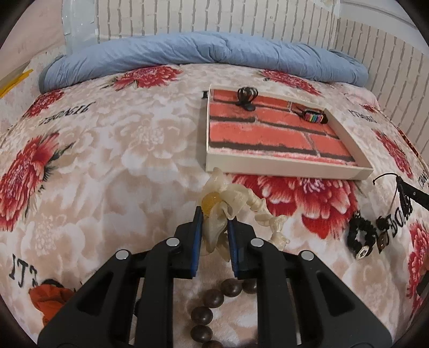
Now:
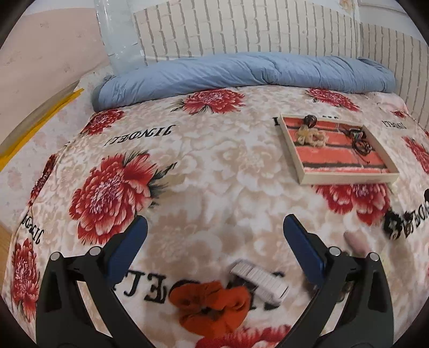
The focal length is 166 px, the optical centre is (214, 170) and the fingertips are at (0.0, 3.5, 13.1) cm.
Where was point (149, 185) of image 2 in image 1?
[45, 167]
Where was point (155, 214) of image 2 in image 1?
[39, 199]
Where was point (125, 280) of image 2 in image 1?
[17, 269]
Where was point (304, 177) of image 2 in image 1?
[210, 158]
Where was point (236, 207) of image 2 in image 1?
[105, 196]
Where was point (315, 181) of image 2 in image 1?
[232, 167]
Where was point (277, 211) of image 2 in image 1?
[162, 206]
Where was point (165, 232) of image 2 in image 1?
[40, 221]
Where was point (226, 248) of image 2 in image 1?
[87, 249]
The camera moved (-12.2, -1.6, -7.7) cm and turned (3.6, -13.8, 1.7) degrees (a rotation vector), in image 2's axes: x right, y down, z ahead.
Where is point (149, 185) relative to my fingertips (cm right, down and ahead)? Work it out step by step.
Same point in image 1: (45, 167)
Lens distortion: too large to triangulate
Depth by eye ≈ 33.0 cm
Right of the camera ≈ -13.7 cm
Down from the camera ≈ 3.2 cm
Offset = (right, down, depth) - fingertips = (-13.7, 3.2, 33.0) - (0.0, 3.5, 13.1) = (-13.7, -0.3, 19.9) cm
If I closed now, would that point be between the fingertips? no
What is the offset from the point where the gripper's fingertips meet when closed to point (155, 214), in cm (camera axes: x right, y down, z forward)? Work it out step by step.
Same point in image 1: (39, 199)
Lens distortion: too large to triangulate
Depth by eye ≈ 27.8 cm
Right of the camera ≈ -10.6 cm
Down from the camera ≈ 7.9 cm
Offset = (right, down, depth) - fingertips = (-10.6, 7.9, 27.8) - (0.0, 3.5, 13.1) = (-10.6, 4.4, 14.7) cm
If I closed now, would that point be between the fingertips? no
